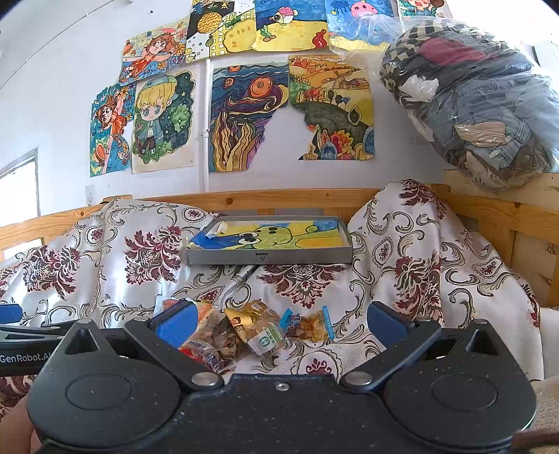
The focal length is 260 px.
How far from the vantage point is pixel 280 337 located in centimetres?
34.7

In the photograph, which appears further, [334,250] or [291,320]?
[334,250]

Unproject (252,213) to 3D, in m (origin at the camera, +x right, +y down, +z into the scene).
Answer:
(-0.091, -0.080, 0.771)

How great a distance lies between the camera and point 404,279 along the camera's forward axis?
0.39 m

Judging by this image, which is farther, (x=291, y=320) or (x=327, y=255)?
(x=327, y=255)

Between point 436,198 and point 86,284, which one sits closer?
point 86,284

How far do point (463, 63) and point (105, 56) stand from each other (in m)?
1.31

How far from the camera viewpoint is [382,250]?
0.52 metres

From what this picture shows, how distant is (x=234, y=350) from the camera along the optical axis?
1.089 feet

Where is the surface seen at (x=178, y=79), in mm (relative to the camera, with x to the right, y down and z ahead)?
(-374, -579, 752)

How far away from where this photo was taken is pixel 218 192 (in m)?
0.77

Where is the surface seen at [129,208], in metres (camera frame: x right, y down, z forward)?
(-0.418, -0.089, 0.622)

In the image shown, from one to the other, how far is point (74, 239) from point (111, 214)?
0.12 meters

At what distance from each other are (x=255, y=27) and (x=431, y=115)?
25.93 inches

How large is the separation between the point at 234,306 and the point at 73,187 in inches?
40.15

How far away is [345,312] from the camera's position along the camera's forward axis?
0.43 m

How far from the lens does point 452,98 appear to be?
407mm

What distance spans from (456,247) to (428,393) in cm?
47.6

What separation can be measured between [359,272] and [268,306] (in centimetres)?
18.1

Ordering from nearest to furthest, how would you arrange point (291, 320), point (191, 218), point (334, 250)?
point (291, 320), point (334, 250), point (191, 218)

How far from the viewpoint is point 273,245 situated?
64.2cm

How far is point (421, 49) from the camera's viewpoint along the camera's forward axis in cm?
40.4

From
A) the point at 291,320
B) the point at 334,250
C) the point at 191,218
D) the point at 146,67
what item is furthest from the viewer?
the point at 146,67
